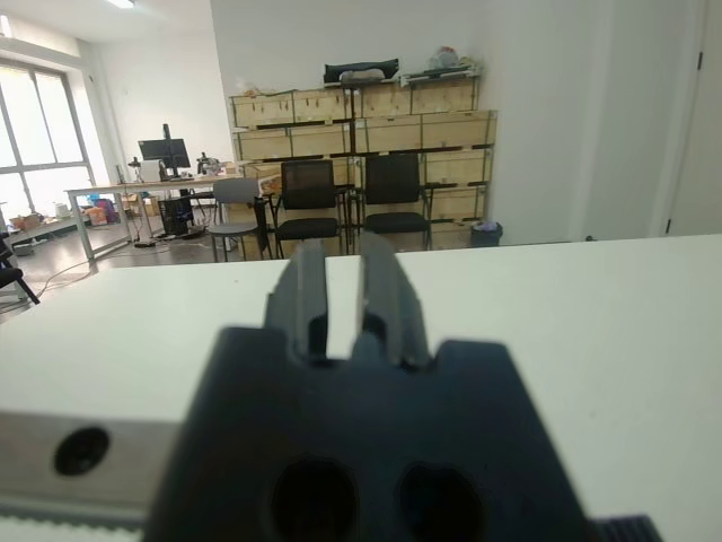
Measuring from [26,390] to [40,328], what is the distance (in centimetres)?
16.7

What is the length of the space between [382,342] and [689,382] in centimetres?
34.9

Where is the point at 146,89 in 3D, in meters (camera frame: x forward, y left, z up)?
(4.573, 2.695, 2.525)

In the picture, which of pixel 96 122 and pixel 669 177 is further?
pixel 96 122

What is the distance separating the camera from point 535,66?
7.465 feet

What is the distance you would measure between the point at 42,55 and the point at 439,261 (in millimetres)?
5727

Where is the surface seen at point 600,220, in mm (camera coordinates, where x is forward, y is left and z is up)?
(2384, -1868, 373)

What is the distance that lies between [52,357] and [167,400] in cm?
19.1

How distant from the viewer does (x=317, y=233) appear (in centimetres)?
229.7

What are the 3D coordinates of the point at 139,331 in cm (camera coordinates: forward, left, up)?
(41.6, 25.2, -7.4)

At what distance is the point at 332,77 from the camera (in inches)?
105.04

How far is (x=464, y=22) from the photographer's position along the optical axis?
262.8 cm

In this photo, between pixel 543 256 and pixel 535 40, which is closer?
pixel 543 256

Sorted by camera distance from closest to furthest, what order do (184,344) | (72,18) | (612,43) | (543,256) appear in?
(184,344) → (543,256) → (612,43) → (72,18)

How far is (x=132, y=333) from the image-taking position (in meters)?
0.410

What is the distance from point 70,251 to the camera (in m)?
3.934

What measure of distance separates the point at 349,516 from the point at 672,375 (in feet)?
1.220

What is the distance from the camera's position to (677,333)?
0.333 m

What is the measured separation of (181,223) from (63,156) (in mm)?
1974

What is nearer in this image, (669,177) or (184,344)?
(184,344)

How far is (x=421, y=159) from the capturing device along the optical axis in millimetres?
2774

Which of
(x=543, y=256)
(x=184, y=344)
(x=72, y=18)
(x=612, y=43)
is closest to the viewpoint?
(x=184, y=344)

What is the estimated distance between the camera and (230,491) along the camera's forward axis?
4.1 centimetres
